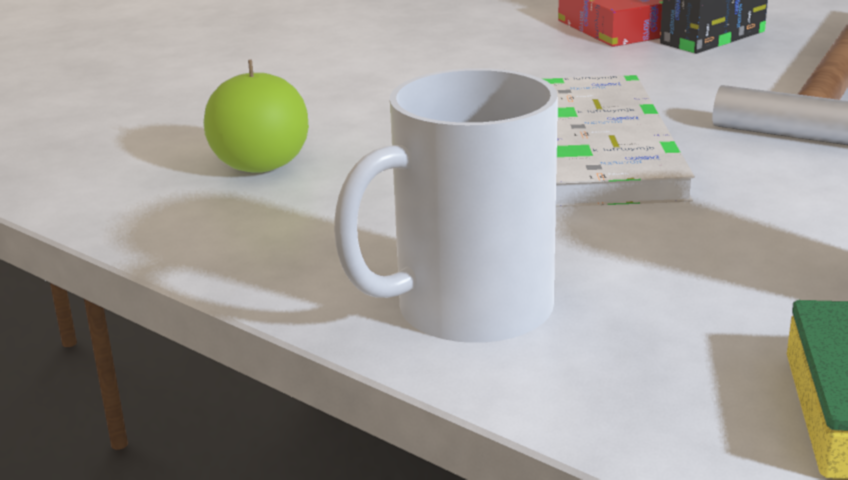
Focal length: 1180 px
**Question:** Measure the mug at (464, 204) to the spot at (82, 9), straight line.
[A] 686 mm
[B] 333 mm
**Answer:** A

**Question:** The spot at (82, 9) or the spot at (752, 395): which one is farther away from the camera?
[A] the spot at (82, 9)
[B] the spot at (752, 395)
**Answer:** A

**Question:** Tell which is farther away: the spot at (39, 429) or the mug at (464, 204).
[A] the spot at (39, 429)
[B] the mug at (464, 204)
**Answer:** A

**Question:** is the spot at (268, 457) closer than 3900 mm to the camera
[A] No
[B] Yes
**Answer:** B

**Question:** Which is farther out, the spot at (393, 225) or the spot at (827, 75)?
[A] the spot at (827, 75)
[B] the spot at (393, 225)
**Answer:** A

**Question:** If I'm looking through this camera, how far away is the spot at (669, 279)?
[A] 582 mm
[B] 343 mm
**Answer:** A

